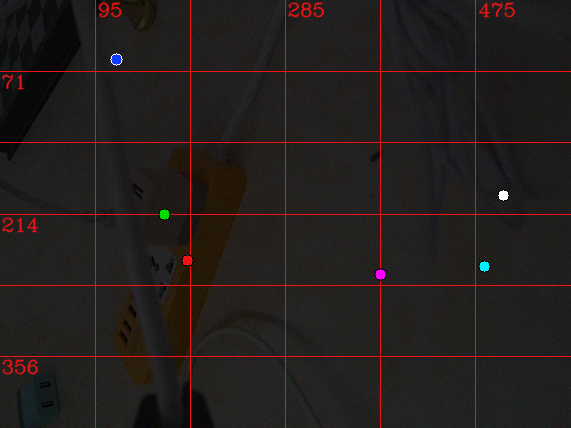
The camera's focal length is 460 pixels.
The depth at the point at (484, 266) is 22.6 cm.
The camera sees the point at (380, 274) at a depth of 25.2 cm.
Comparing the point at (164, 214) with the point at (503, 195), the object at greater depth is the point at (164, 214).
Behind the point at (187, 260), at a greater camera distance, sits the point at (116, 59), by 12.5 cm.
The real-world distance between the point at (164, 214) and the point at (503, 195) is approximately 16.8 cm.
